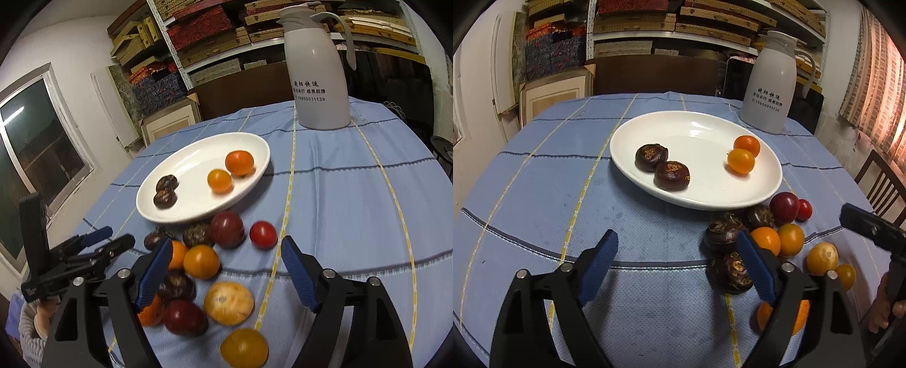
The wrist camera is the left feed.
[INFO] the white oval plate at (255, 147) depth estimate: 12.5 in
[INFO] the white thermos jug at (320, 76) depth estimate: 10.1 in
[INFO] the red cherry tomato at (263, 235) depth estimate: 6.7 in
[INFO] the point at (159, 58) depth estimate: 49.9 in
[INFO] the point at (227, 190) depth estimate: 10.6 in
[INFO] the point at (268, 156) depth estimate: 9.9 in
